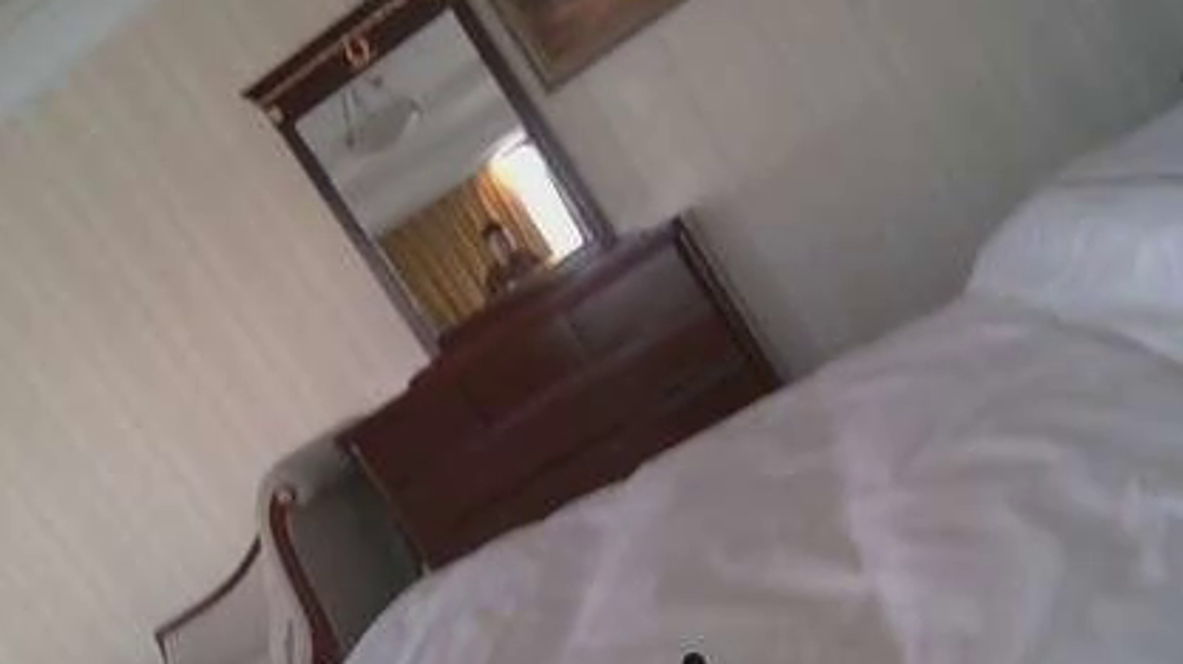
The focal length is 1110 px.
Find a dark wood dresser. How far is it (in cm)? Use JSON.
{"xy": [622, 353], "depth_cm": 305.2}
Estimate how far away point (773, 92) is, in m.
3.27
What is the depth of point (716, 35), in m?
3.25
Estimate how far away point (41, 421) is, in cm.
374.1
